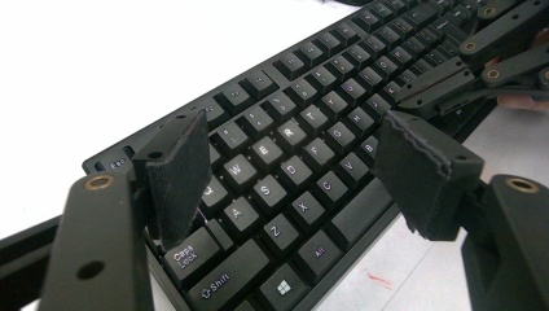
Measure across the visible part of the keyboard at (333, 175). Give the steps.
True span ≈ 13.2 cm
Edges: (268, 58), (371, 242)
Span in pixels = √((371 - 268)² + (242 - 58)²) = 211 px
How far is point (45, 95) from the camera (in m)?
0.177
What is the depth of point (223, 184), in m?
0.146
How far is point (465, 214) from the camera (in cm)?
7.6
